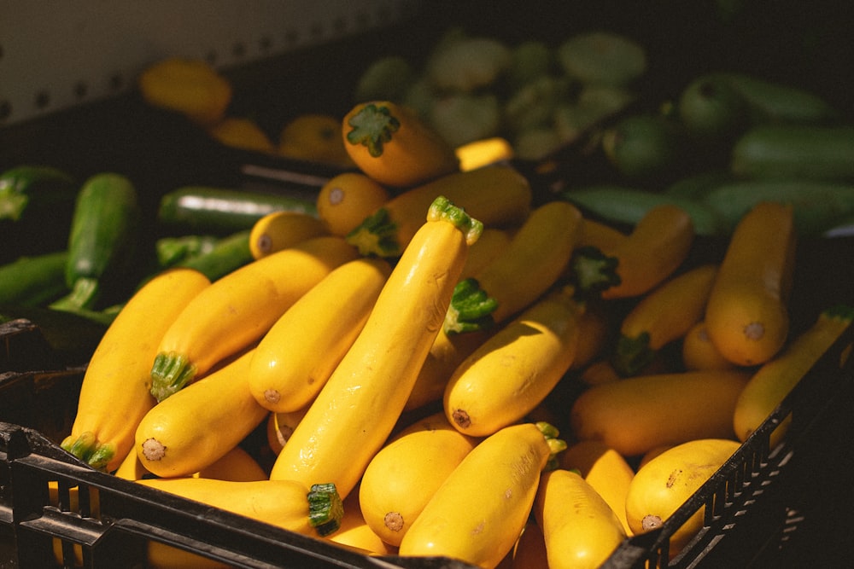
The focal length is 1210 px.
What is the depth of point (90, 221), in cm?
93.9
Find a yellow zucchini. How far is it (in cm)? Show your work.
Location: (383, 358)
Edges: (308, 481), (462, 210)
Apparent size = √((462 − 308)² + (481 − 210)²) = 312 px
Actual size ≈ 17.2 cm
Distance = focal length × actual size / apparent size = 1210 × 17.2 / 312 = 66.7 cm
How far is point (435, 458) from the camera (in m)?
0.66
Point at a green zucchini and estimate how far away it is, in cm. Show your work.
Location: (224, 208)
Edges: (157, 211), (314, 205)
Apparent size = √((314 − 157)² + (211 − 205)²) = 157 px
Actual size ≈ 13.3 cm
Distance = focal length × actual size / apparent size = 1210 × 13.3 / 157 = 102.5 cm
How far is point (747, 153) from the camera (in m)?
1.07
